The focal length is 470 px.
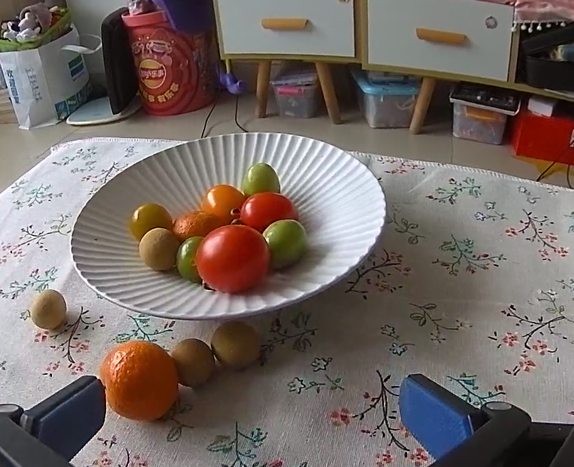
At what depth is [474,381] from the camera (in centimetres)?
22.9

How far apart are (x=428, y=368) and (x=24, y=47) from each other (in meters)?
1.591

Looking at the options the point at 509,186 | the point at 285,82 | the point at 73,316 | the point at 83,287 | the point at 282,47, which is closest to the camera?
the point at 73,316

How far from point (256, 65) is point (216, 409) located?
1.195m

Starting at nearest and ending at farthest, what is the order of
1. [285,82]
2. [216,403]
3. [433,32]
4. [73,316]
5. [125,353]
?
[125,353] → [216,403] → [73,316] → [433,32] → [285,82]

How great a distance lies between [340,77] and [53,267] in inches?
42.47

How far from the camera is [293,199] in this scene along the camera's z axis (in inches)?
13.61

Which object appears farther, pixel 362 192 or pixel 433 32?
pixel 433 32

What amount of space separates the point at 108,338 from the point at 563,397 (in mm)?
273

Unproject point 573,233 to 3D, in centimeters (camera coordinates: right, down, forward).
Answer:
(23.4, -0.5, 33.0)

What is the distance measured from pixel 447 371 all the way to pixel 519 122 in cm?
104.9

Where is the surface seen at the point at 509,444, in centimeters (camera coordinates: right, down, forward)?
(4.1, 3.7, 7.2)

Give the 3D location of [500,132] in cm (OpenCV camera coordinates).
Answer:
(57.2, -27.6, 113.7)

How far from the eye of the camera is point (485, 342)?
0.830 ft

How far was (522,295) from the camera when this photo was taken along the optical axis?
28.2cm

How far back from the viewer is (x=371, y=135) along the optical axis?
122.2 centimetres

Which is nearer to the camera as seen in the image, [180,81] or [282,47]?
[282,47]

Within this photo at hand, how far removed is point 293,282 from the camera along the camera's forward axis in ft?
0.847

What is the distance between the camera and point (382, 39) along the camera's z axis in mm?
1068

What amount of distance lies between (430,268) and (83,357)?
232 millimetres

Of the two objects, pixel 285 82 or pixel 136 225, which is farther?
pixel 285 82

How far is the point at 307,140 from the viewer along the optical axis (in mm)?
370

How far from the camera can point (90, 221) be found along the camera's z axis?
30.8 cm
